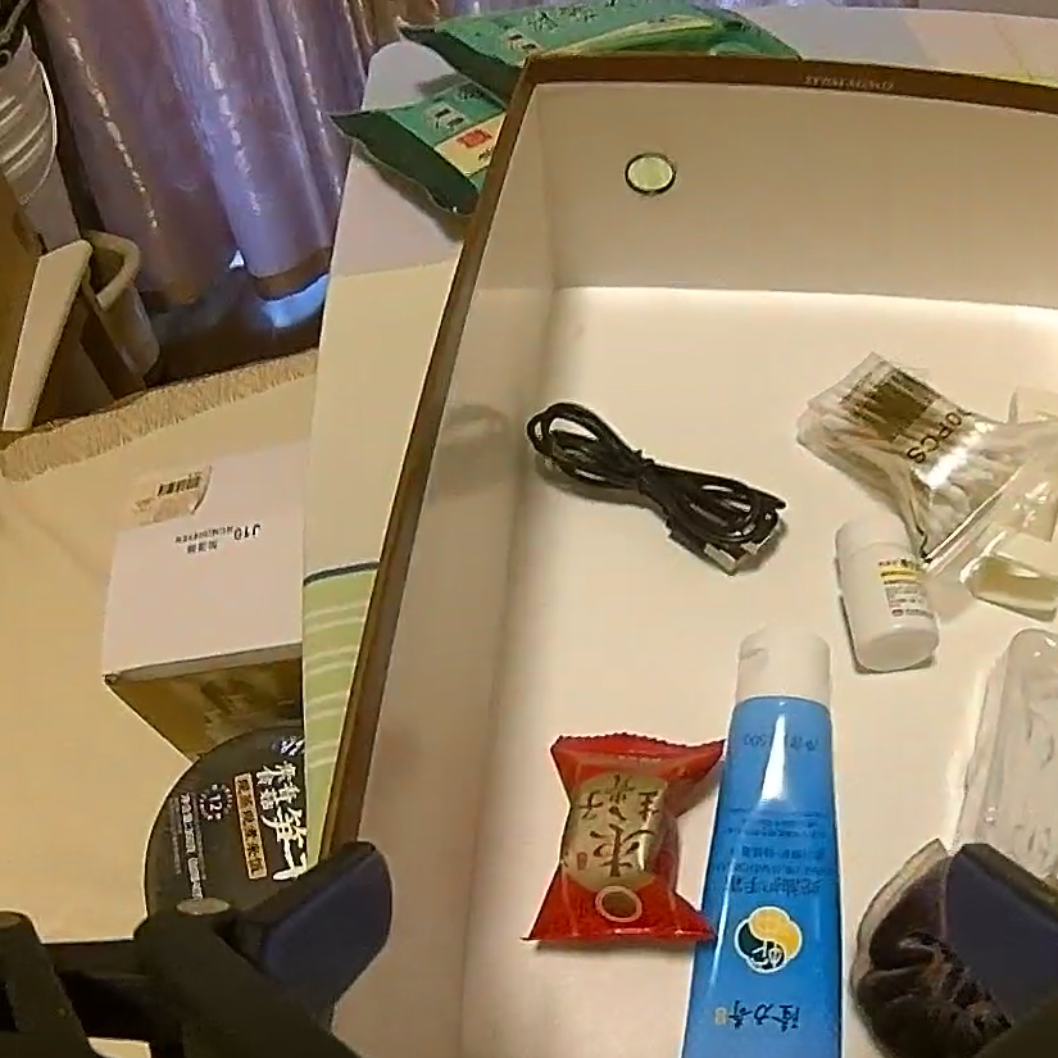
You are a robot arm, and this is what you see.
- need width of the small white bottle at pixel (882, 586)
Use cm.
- 2.8 cm
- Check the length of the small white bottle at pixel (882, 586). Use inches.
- 2.1 in
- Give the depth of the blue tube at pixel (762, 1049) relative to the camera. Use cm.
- 24.2 cm
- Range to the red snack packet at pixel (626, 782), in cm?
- 26.2 cm
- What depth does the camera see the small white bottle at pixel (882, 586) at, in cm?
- 29.9 cm
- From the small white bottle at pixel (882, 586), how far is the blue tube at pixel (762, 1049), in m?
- 0.146 m
